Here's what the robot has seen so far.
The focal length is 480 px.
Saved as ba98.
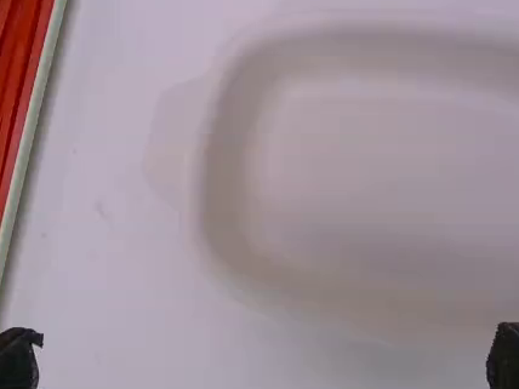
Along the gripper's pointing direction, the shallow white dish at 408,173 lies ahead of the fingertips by 15cm.
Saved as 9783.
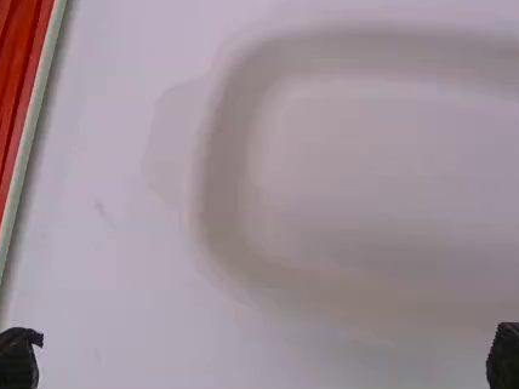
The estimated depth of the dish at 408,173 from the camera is 24cm.
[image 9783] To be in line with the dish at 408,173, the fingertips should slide 7cm right.
